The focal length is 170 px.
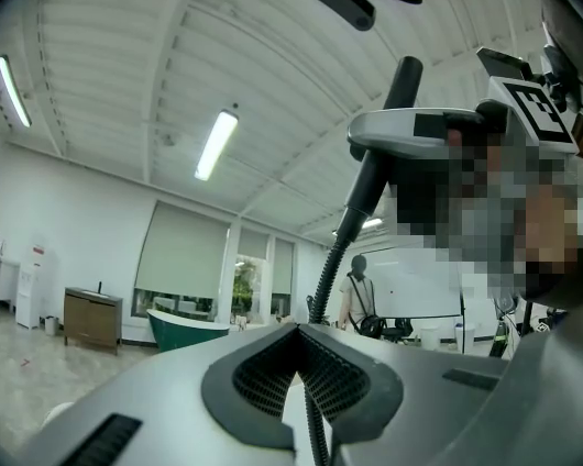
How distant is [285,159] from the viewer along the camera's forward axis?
7.480 ft

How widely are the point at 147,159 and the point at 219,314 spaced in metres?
2.916

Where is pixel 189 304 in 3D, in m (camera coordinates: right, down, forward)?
(-1.922, 1.334, 2.675)

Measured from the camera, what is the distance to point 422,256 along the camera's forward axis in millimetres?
1637

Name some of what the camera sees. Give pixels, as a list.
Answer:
- hose [364, 182]

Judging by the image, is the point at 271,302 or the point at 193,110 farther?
the point at 271,302

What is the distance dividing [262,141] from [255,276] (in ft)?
9.206

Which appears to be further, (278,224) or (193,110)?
(278,224)

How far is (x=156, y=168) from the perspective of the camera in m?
2.282

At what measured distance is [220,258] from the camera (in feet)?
10.765

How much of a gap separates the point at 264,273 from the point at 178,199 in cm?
244.4

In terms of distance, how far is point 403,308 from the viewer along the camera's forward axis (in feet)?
5.351

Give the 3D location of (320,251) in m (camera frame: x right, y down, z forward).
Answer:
(0.912, 0.565, 5.100)

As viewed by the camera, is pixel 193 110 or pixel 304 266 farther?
pixel 304 266

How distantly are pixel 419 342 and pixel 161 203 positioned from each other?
5.738 meters

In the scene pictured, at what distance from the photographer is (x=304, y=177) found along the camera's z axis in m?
2.602

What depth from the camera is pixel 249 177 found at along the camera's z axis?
265.6 centimetres

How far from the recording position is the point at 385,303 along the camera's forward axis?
1.803 metres
